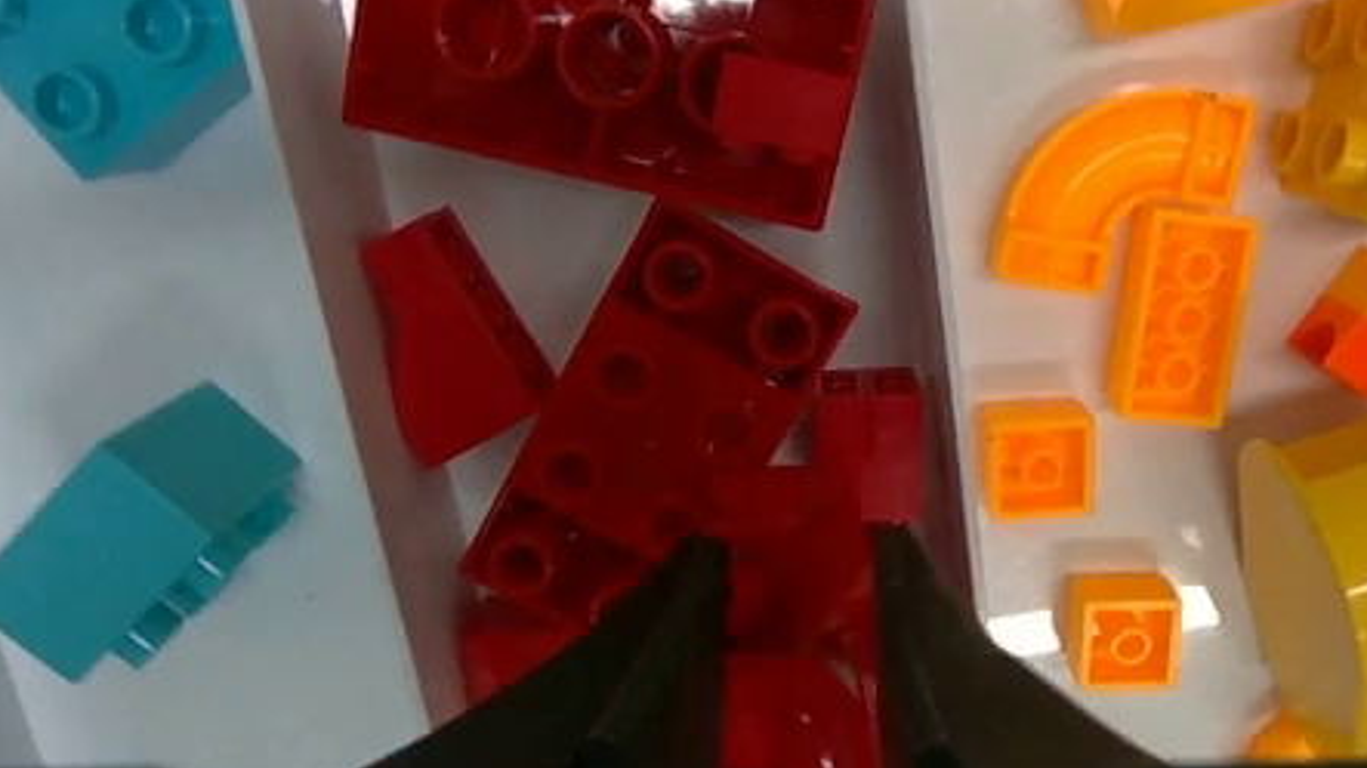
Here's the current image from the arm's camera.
- In a swap of the teal brick located at <146, 528> and the red block located at <550, 41>, is the teal brick located at <146, 528>'s trip across the image toward the left or right?
- right
- Of right or left, which half of the picture lacks the teal brick located at <146, 528>?
- right
- Which of the teal brick located at <146, 528> or the red block located at <550, 41> has the larger y coordinate if y increases downward in the image?
- the teal brick
